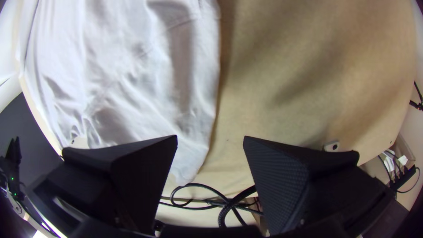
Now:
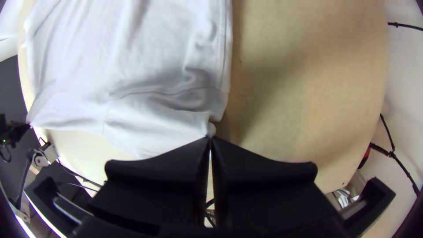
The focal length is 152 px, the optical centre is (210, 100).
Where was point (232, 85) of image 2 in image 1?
[227, 11]
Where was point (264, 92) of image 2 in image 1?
[279, 13]
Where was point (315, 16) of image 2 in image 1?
out of view
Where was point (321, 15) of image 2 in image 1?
out of view
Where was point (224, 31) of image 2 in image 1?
out of view
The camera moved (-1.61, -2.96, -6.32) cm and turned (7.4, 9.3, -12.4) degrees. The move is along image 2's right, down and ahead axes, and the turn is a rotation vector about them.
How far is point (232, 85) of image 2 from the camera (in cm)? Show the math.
Same point in image 1: (227, 11)
Lens distortion: too large to triangulate
Estimated depth ≈ 16.0 cm
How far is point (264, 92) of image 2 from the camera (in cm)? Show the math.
Same point in image 1: (279, 13)
Lens distortion: too large to triangulate
Estimated depth ≈ 16.1 cm
